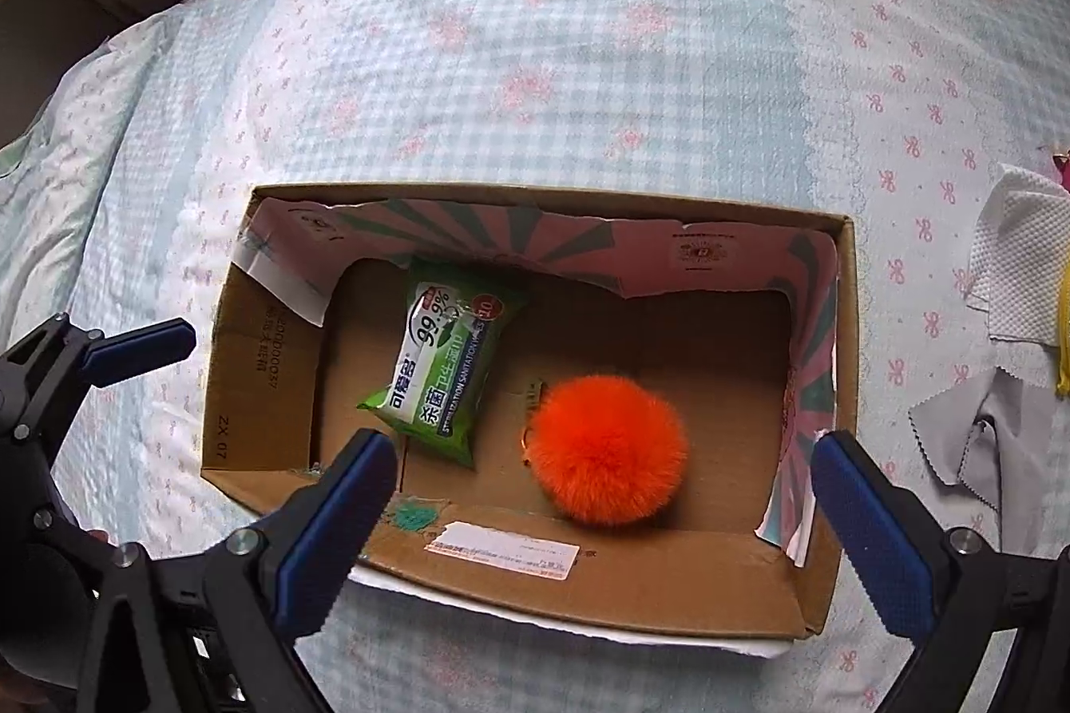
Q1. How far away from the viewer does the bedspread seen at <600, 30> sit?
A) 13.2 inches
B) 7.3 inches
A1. A

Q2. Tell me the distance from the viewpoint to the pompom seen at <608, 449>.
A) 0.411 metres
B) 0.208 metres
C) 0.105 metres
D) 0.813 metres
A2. B

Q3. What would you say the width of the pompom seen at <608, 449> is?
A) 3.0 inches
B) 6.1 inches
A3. A

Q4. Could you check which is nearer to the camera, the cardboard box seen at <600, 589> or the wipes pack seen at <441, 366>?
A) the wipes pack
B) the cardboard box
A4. B

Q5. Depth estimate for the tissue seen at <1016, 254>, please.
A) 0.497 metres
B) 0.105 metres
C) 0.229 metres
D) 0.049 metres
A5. C

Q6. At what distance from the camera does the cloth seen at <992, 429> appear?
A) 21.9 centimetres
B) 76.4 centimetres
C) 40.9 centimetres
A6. A

